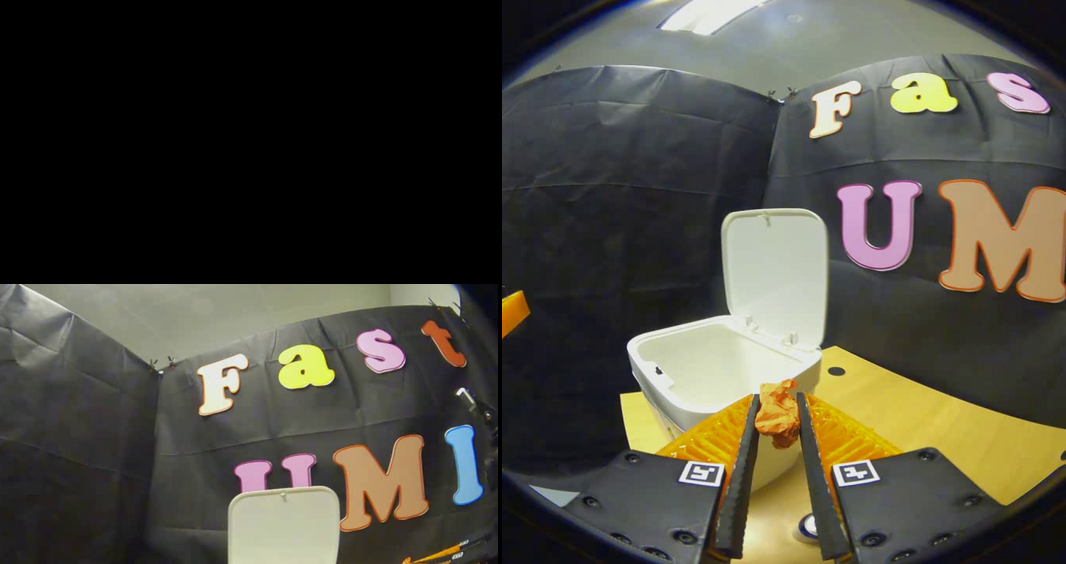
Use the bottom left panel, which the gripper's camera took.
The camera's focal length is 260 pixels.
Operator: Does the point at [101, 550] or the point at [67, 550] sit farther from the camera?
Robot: the point at [101, 550]
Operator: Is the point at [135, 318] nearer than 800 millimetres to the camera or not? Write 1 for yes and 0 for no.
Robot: 0
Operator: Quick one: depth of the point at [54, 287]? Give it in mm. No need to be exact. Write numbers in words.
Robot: one thousand two hundred twenty-nine millimetres
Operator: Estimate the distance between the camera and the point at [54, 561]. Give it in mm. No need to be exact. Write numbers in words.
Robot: four hundred twenty-four millimetres
